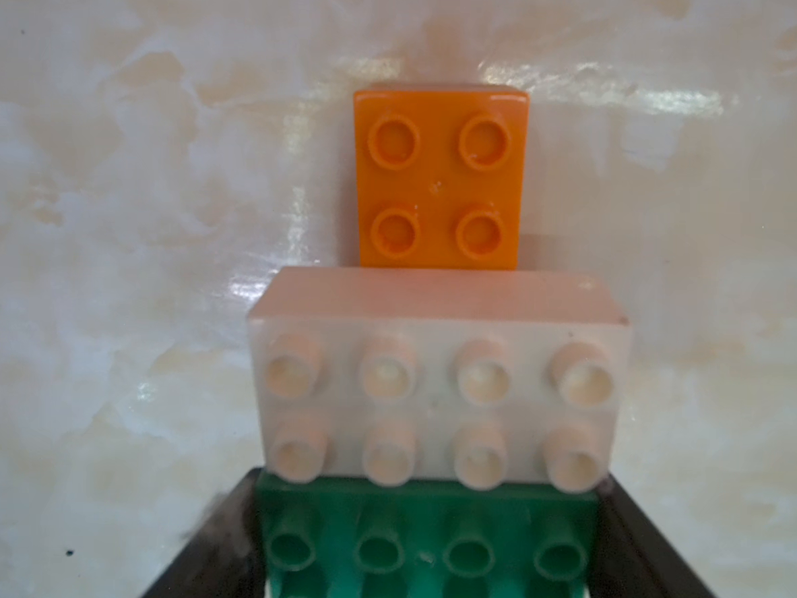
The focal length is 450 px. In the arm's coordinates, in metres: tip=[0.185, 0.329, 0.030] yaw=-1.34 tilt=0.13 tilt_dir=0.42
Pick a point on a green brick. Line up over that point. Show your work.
Green brick: at (437, 549)
Spot straight below the gripper: (420, 498)
Offset right in the image ≈ 0.003 m
Offset up in the image ≈ 0.010 m (measured in the arm's xy plane; from this camera angle, the point appears below the landing spot)
Image right, in the arm's axes = (cos(yaw), sin(yaw)) = (cos(-1.34), sin(-1.34)) = (0.229, -0.973)
Image up, in the arm's axes = (-sin(yaw), cos(yaw)) = (0.973, 0.229)
Move = offset right × image right + offset up × image up = 0.003 × (0.229, -0.973) + 0.010 × (0.973, 0.229) = (0.010, -0.001) m
Target = tip + move = (0.185, 0.329) + (0.010, -0.001) = (0.195, 0.328) m
Distance to move = √(0.010² + (-0.001)²) = 0.010 m
Lined up to begin with (within 0.02 m)? 0.010 < 0.02, so yes
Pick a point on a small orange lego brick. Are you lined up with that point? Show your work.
Small orange lego brick: at (437, 141)
Spot straight below the gripper: (420, 498)
Offset right in the image ≈ 0.002 m
Offset up in the image ≈ 0.069 m
Image right, in the arm's axes = (cos(yaw), sin(yaw)) = (cos(-1.34), sin(-1.34)) = (0.229, -0.973)
Image up, in the arm's axes = (-sin(yaw), cos(yaw)) = (0.973, 0.229)
Move = offset right × image right + offset up × image up = 0.002 × (0.229, -0.973) + 0.069 × (0.973, 0.229) = (0.068, 0.014) m
Target = tip + move = (0.185, 0.329) + (0.068, 0.014) = (0.253, 0.343) m
Distance to move = √(0.068² + 0.014²) = 0.069 m
Lined up (within 0.02 m)? 0.069 ≥ 0.02, so no
